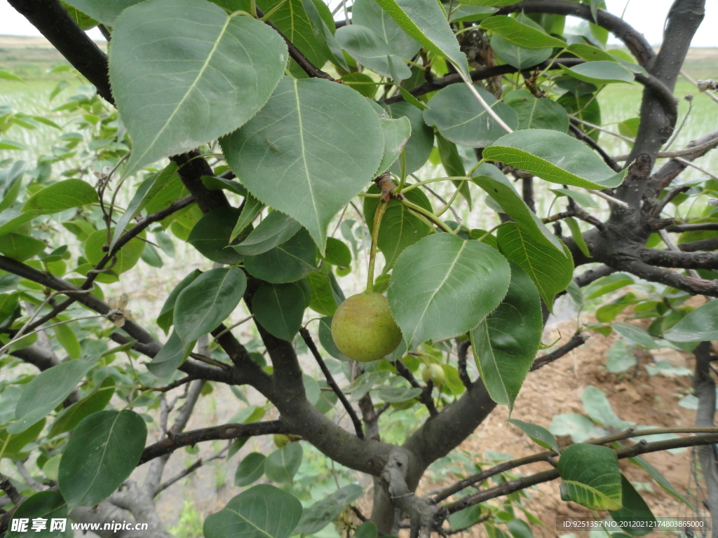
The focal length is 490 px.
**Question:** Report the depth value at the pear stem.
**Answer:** 232 millimetres

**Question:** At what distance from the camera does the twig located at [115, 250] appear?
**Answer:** 315 millimetres

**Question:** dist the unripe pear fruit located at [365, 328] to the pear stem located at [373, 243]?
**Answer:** 40 millimetres

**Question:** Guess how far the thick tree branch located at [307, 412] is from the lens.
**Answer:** 375 millimetres

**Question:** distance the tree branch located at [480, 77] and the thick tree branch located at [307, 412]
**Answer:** 269 millimetres

